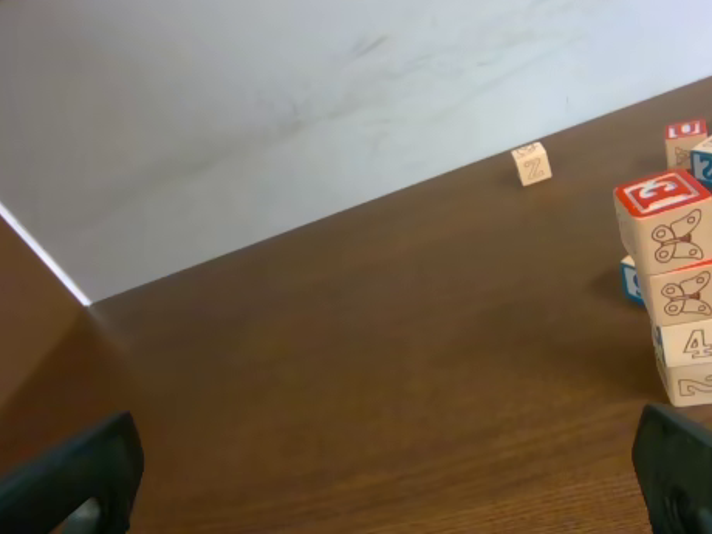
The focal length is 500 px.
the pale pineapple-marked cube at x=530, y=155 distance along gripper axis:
421 millimetres.
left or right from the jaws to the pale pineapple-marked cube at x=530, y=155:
Right.
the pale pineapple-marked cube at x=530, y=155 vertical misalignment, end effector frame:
57 millimetres down.
